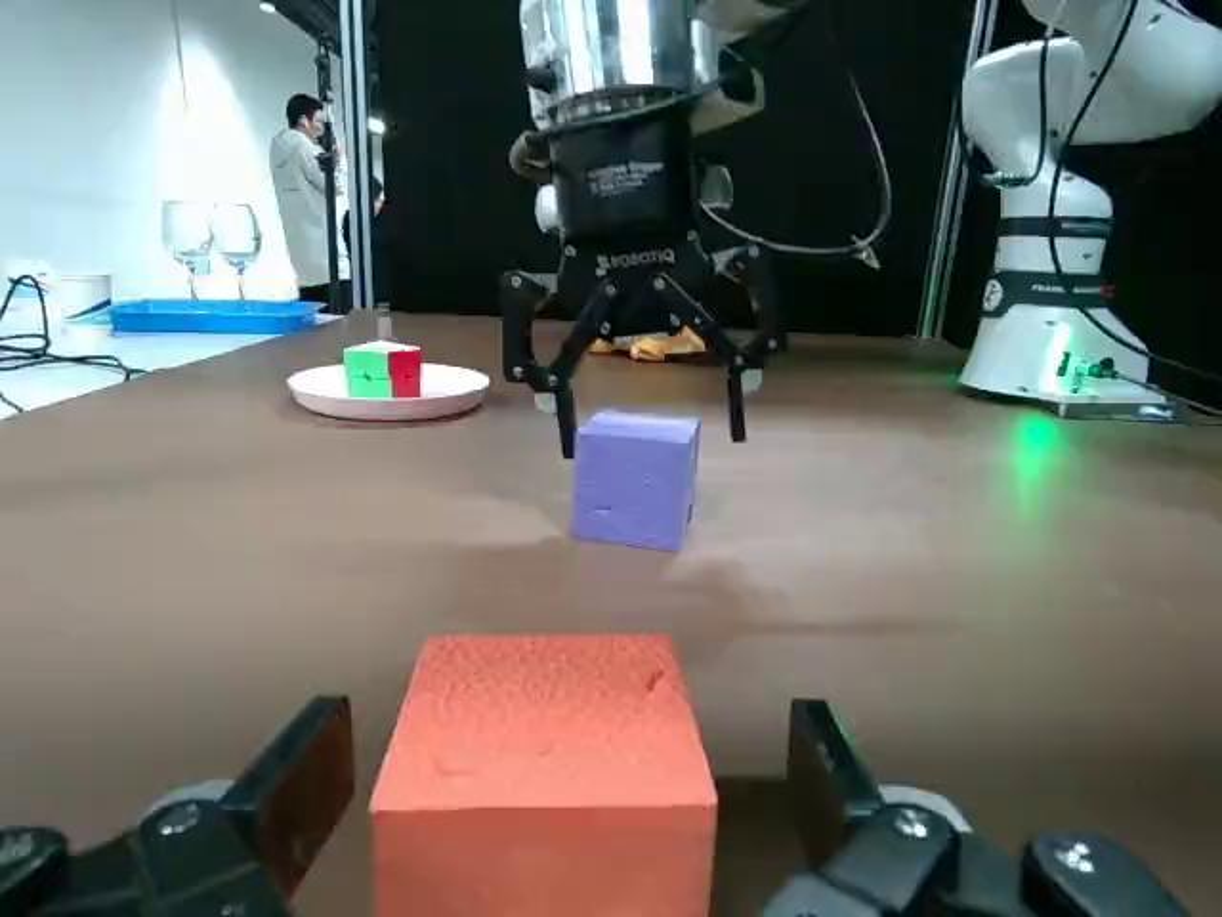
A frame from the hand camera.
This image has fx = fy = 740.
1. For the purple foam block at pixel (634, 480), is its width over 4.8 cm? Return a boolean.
true
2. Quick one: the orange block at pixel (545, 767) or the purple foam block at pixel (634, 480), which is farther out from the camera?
the purple foam block
